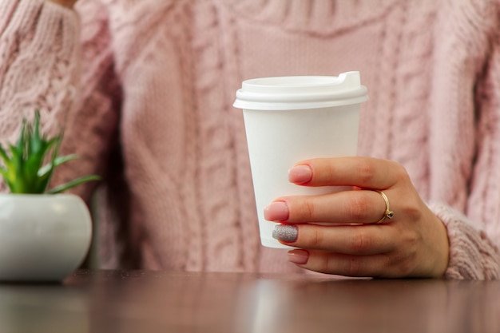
In real life, the white plastic lid at <300, 92> is about 8.0cm long.
The true width of the white paper coffee cup at <295, 131> is 8.2cm.
The length of the white paper coffee cup at <295, 131> is about 11.7cm.
